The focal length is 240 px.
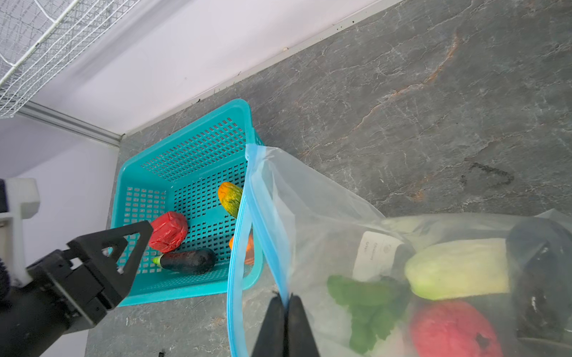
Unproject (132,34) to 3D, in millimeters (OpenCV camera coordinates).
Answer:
(-308, -271, 473)

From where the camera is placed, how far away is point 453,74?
332 millimetres

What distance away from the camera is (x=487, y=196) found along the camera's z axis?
28.5 centimetres

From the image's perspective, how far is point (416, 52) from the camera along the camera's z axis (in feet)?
1.19

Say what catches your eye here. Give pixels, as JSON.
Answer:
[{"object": "gaping zip-top bag", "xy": [308, 204]}]

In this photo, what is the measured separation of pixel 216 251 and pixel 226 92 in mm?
337

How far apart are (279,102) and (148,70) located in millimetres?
334

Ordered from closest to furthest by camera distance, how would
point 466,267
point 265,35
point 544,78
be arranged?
point 466,267
point 544,78
point 265,35

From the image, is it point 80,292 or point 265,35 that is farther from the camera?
point 265,35

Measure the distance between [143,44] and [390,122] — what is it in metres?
0.51

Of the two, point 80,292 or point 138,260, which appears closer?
point 80,292

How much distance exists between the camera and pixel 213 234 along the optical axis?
0.48 metres

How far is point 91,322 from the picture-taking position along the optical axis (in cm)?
20.4

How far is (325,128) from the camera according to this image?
41.0 centimetres

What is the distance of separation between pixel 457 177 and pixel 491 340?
0.532 ft

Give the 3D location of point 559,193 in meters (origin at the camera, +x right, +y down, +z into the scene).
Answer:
(0.289, 0.015, 0.256)

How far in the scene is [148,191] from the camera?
0.54 meters

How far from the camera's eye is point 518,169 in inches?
10.88
